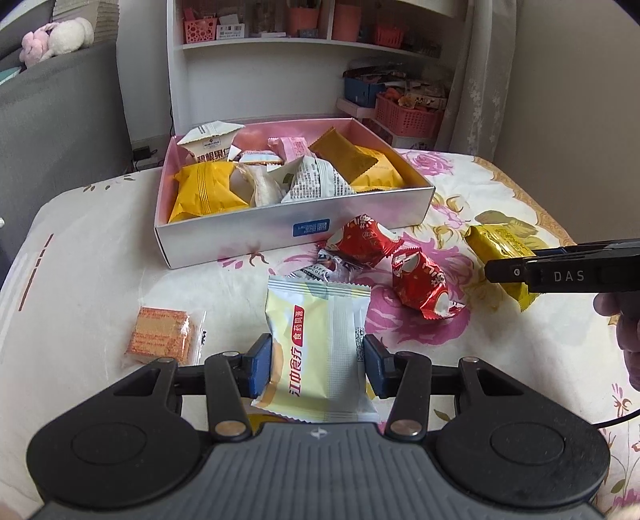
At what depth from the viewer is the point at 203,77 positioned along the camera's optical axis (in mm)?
878

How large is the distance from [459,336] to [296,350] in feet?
0.442

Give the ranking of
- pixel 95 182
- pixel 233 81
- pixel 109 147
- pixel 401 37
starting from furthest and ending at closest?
pixel 233 81 → pixel 401 37 → pixel 109 147 → pixel 95 182

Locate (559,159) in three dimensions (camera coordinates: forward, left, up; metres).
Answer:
(0.630, -0.737, 0.343)

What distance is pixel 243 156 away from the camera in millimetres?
310

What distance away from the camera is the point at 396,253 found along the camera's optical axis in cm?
21.7

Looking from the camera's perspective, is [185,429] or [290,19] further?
[290,19]

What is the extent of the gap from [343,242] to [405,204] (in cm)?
7.7

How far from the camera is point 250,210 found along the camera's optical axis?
214 mm

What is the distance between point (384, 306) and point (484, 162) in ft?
1.399

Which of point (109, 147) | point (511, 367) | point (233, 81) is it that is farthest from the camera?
point (233, 81)

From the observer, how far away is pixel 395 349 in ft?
0.635

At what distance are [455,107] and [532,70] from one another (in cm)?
33.0

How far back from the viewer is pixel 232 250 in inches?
9.28

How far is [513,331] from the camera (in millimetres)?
210

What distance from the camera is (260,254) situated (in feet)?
0.806

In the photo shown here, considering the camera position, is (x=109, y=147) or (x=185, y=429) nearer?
(x=185, y=429)

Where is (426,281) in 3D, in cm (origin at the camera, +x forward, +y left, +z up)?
(20.4, -7.8, -0.6)

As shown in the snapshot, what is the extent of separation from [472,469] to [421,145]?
3.600ft

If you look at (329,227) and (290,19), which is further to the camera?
(290,19)

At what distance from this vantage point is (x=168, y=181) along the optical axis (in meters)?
0.260

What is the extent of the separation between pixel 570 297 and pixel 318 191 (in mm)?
300

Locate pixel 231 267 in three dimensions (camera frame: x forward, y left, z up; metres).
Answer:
(0.233, 0.069, 0.004)
